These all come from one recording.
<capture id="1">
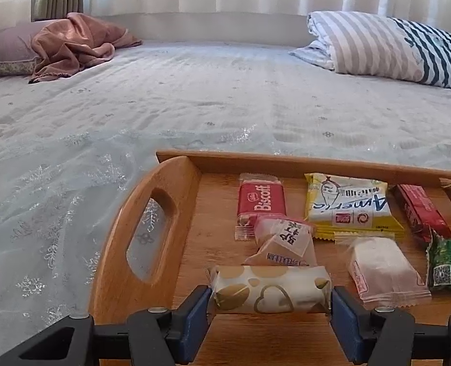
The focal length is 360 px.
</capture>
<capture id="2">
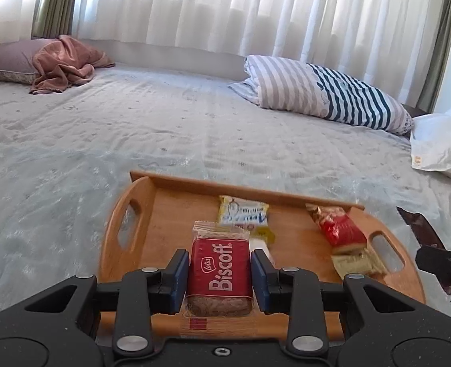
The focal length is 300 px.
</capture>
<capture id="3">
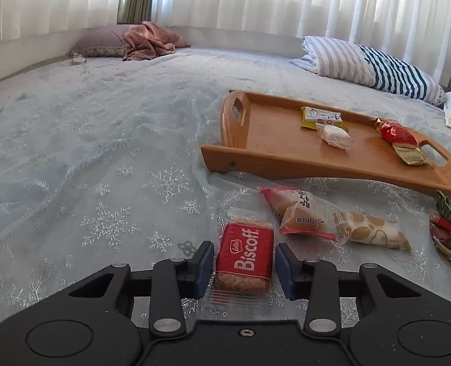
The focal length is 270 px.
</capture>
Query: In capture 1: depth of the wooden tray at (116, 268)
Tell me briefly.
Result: About 167 millimetres from the camera.
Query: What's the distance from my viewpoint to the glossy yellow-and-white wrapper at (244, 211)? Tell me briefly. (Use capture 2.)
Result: 377 millimetres from the camera.
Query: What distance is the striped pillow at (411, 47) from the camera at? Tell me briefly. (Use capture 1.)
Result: 1003 millimetres.
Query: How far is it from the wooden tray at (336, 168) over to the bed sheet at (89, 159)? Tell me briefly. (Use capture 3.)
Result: About 242 millimetres.
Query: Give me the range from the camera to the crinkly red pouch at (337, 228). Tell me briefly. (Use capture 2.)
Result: That's 360 millimetres.
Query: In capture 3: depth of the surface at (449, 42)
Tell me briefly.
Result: Maybe 1188 millimetres.
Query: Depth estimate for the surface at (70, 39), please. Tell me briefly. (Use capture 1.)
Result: 994 millimetres or so.
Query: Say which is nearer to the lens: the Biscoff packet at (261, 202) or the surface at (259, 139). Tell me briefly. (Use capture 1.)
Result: That would be the Biscoff packet at (261, 202).
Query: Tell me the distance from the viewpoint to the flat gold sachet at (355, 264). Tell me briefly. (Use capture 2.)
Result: Somewhere near 326 millimetres.
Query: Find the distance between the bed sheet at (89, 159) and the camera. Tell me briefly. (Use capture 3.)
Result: It's about 239 millimetres away.
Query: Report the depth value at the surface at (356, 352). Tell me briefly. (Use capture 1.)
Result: Roughly 90 millimetres.
